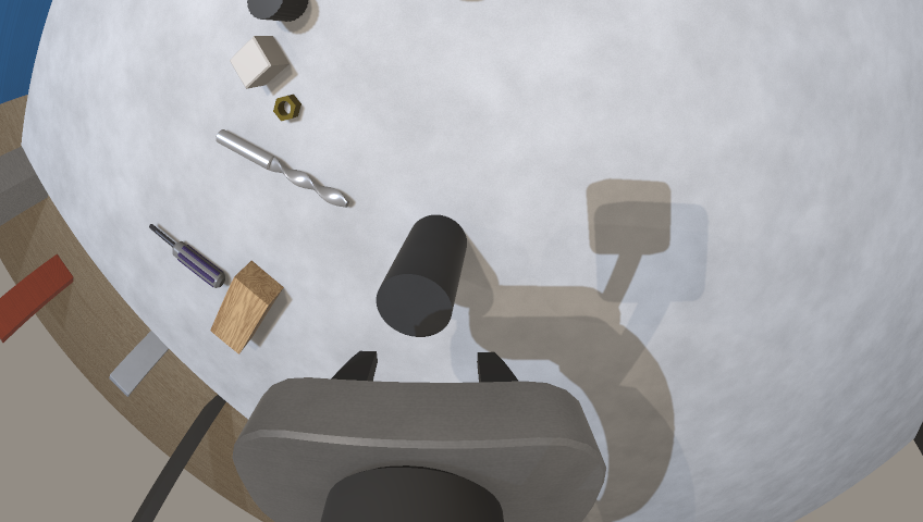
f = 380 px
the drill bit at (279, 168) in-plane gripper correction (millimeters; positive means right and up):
[-108, 72]
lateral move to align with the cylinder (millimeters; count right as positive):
-3
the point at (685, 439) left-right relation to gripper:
right
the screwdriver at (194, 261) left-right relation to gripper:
left
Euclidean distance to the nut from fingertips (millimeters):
189
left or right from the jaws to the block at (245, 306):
left
